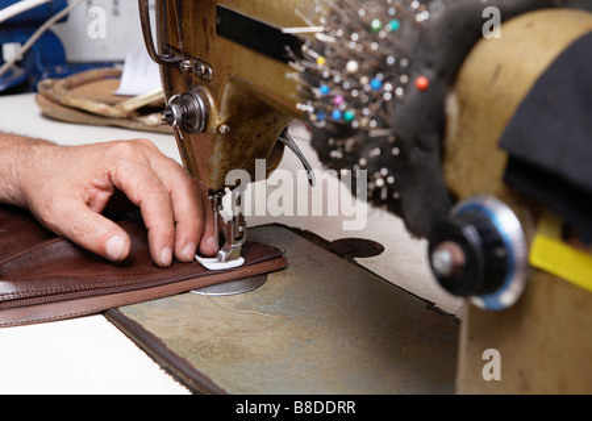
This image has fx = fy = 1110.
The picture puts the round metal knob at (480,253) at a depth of 50.6 cm.
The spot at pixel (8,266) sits 70.5 cm from the camera.
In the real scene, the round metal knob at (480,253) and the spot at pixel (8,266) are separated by 33.4 cm, point to point.
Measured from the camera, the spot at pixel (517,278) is 51.5 cm away.
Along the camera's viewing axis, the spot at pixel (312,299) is 72.5 cm out.
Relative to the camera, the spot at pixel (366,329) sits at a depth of 68.4 cm.
